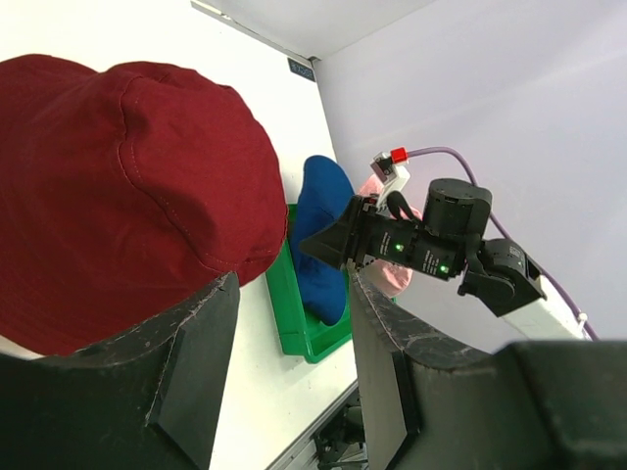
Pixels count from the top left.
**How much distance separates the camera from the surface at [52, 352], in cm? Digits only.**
24.7

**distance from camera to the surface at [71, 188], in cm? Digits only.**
20.1

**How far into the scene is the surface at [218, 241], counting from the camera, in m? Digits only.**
0.213

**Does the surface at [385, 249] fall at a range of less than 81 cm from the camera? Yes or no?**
Yes

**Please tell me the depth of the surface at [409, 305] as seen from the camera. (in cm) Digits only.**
92.7

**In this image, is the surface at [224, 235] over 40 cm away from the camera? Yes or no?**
No

